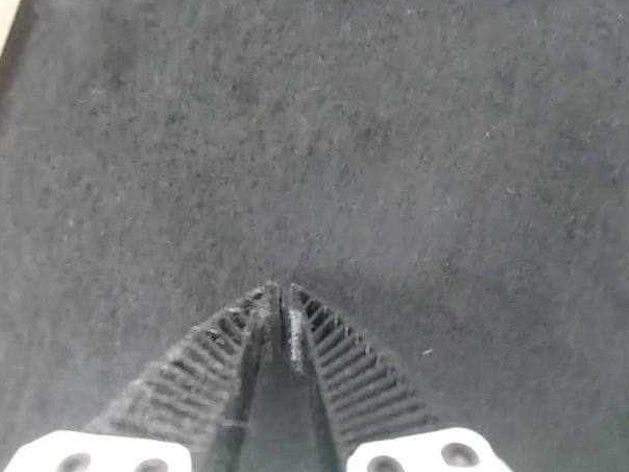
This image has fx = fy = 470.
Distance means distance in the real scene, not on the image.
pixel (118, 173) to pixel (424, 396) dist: 9.4 centimetres.
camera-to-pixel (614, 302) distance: 14.4 centimetres.
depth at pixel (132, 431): 7.9 centimetres.
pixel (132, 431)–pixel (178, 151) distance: 7.5 centimetres.
